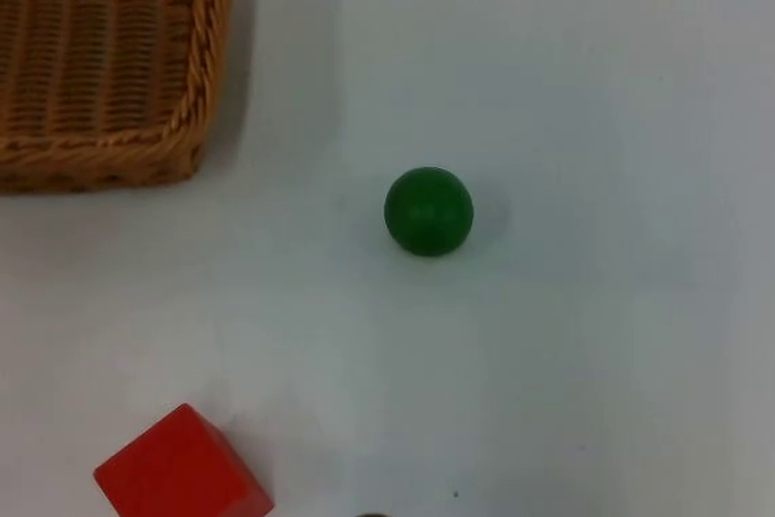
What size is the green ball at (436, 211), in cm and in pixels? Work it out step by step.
Real size ≈ 4.3 cm
Opposite edges: (384, 211), (473, 211)
Size in pixels = 473 - 384 = 89 px
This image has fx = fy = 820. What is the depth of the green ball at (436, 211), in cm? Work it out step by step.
Distance from the camera = focal length * real size / size in pixels = 820 * 4.3 / 89 = 39.6 cm
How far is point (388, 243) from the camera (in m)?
0.43
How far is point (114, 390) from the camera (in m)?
0.40
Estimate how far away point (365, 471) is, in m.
0.39
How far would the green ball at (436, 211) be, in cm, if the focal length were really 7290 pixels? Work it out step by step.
Distance from the camera = focal length * real size / size in pixels = 7290 * 4.3 / 89 = 352.2 cm
